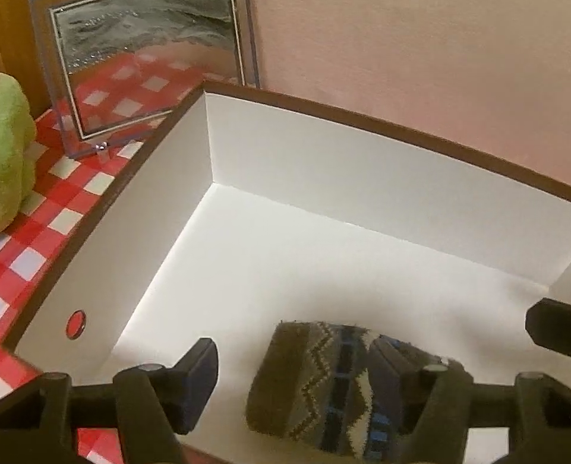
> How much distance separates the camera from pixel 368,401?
260 mm
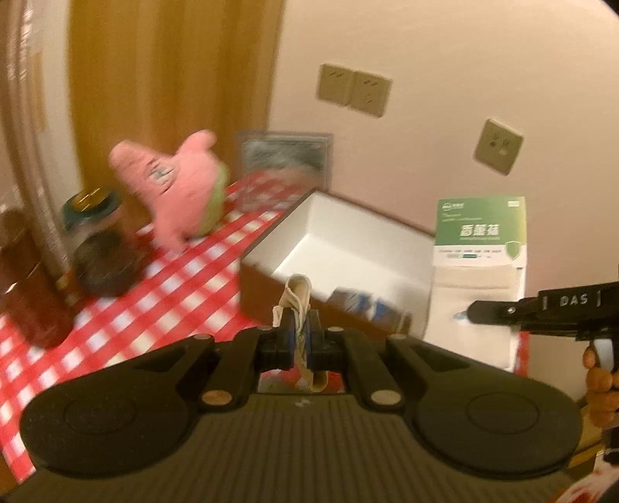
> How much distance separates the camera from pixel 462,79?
427 mm
